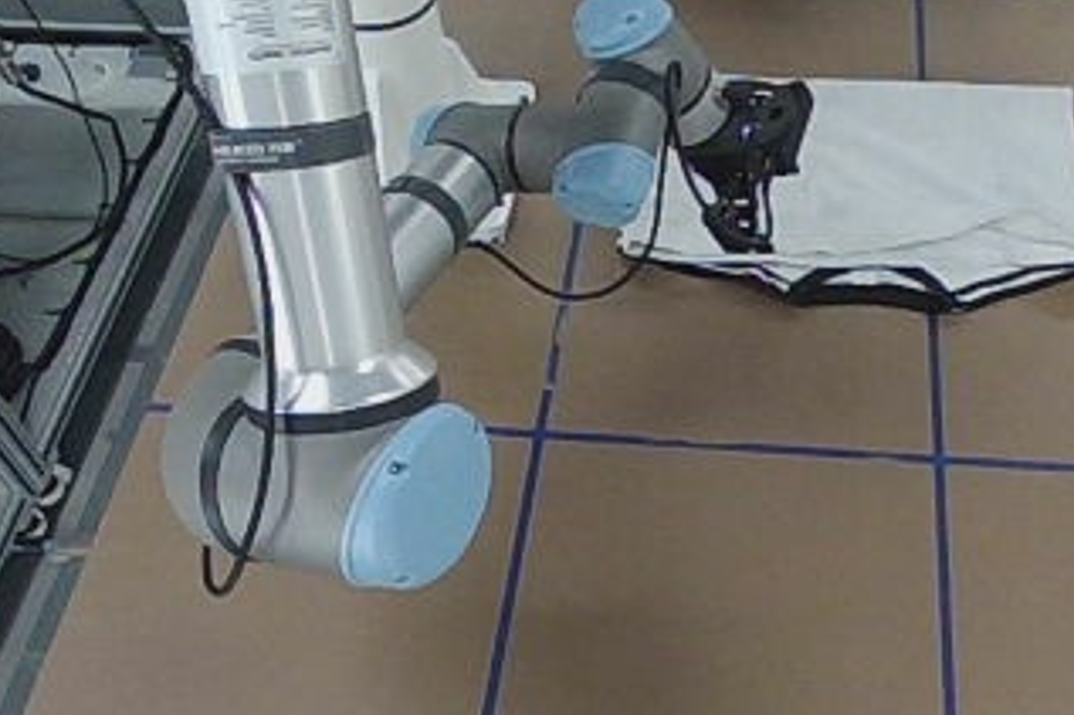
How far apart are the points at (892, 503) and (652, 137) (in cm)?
42.2
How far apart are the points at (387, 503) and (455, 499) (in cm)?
6.5
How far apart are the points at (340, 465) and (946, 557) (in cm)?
63.5
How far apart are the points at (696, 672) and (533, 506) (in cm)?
23.8
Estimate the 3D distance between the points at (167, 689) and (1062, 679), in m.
0.79
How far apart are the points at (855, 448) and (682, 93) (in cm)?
38.7
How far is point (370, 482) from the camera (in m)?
0.72
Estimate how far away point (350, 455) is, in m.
0.72
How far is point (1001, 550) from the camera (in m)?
1.18
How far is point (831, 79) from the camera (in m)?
1.56
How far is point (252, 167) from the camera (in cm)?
67.3
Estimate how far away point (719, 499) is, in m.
1.21
